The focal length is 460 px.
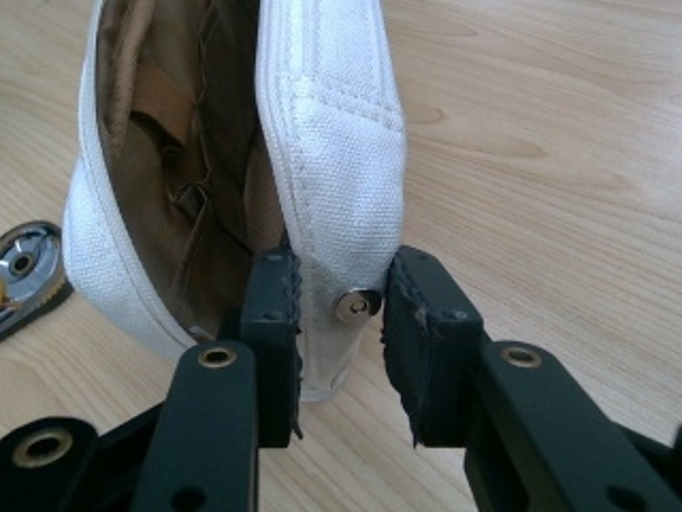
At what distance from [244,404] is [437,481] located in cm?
12.0

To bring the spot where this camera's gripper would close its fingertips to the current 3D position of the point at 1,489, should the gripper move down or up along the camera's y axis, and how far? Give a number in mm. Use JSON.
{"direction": "down", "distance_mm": 19}

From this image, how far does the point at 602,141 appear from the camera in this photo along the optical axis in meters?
0.213

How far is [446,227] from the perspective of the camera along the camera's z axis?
202mm

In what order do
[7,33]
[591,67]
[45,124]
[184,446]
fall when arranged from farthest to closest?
[7,33] → [45,124] → [591,67] → [184,446]

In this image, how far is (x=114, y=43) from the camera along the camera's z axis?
12.0 centimetres

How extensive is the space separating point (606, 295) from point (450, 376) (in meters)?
0.131

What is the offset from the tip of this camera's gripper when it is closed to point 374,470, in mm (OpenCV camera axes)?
(11, 67, 46)

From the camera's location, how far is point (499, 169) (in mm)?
213

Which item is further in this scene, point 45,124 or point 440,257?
point 45,124

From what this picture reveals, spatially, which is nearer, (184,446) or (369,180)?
(184,446)

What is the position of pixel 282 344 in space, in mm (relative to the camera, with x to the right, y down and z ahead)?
(-9, 14, 72)

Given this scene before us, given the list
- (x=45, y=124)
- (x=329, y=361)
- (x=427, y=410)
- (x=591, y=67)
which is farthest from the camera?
(x=45, y=124)

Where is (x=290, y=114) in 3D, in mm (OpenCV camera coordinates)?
(-9, -25, 83)

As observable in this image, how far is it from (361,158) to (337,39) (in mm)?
25

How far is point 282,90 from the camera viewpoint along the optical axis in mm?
83

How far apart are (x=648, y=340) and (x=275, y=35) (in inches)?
6.34

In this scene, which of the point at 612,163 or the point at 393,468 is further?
the point at 612,163

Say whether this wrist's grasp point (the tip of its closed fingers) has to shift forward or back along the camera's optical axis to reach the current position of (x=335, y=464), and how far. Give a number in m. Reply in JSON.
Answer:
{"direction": "forward", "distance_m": 0.049}

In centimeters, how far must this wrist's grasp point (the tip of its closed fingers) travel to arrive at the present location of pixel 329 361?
1.9

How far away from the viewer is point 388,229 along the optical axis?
92mm

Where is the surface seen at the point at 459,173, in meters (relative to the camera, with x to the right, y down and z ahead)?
(0.053, -0.037, 0.215)

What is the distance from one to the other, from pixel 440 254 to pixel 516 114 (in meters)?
0.086

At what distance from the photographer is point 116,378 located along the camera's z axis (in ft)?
0.614

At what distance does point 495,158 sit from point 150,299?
0.174 m

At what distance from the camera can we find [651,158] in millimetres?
205

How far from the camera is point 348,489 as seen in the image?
15.7cm
